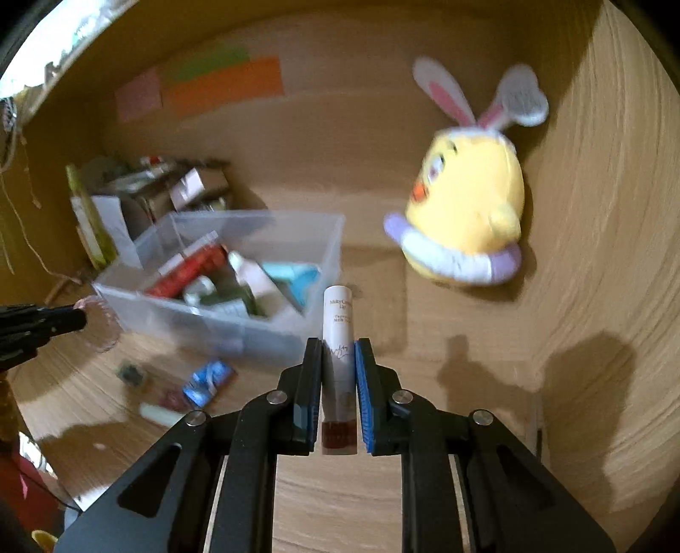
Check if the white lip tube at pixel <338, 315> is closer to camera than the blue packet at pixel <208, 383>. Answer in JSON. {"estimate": true}
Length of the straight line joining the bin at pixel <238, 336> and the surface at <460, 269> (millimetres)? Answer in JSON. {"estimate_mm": 191}
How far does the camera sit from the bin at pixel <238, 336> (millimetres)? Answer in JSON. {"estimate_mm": 189}
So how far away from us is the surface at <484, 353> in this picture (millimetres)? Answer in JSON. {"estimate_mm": 219}
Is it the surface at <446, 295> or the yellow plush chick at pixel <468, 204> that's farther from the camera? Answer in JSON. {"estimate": "surface at <446, 295>"}
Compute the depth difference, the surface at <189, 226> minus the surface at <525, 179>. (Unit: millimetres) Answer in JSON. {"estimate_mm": 97}
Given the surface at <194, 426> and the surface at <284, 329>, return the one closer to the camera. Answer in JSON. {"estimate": "surface at <194, 426>"}
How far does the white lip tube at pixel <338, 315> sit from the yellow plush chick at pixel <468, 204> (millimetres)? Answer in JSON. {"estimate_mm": 166}
